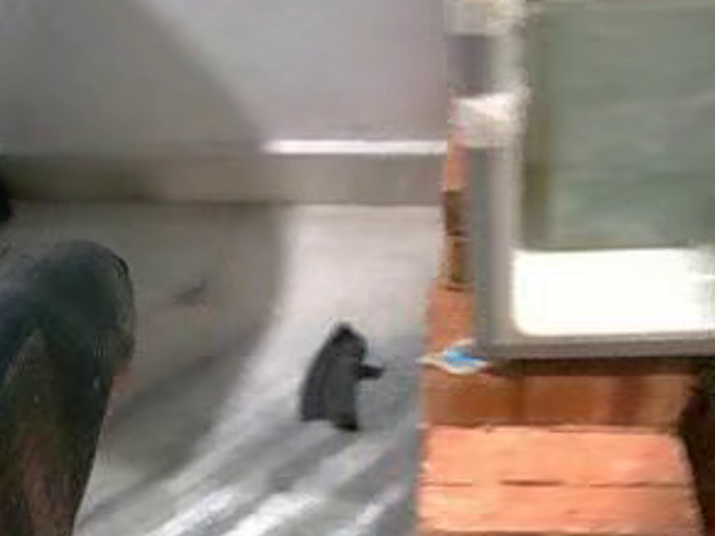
<question>By how much does the camera's distance to pixel column 477, row 138 exceed its distance to pixel column 82, row 431, in mm? Answer in a sentence.</question>
<answer>The additional distance from the camera to pixel column 477, row 138, beyond pixel column 82, row 431, is 529mm.</answer>
<question>What's the distance to pixel column 330, row 291 from the camera position, in mm? Answer in a sentence.</question>
<answer>From the viewpoint of this photo, pixel column 330, row 291 is 1136mm away.</answer>
<question>Tell me the distance between the camera and pixel column 256, row 352. In mm, please. Answer in a sentence.</question>
<answer>The estimated depth of pixel column 256, row 352 from the camera is 1083mm.</answer>
<question>what is distance of pixel column 47, row 345 to the camera
In mm, please. Tell me briefly.</question>
<answer>Pixel column 47, row 345 sits 78mm from the camera.</answer>
<question>Determine whether pixel column 524, row 217 is located at a distance greater than 1000mm from the camera.</question>
<answer>no</answer>
<question>need distance pixel column 524, row 217 to pixel column 82, row 431
In mm, please. Answer in a sentence.</question>
<answer>The distance separating pixel column 524, row 217 and pixel column 82, row 431 is roughly 708mm.</answer>
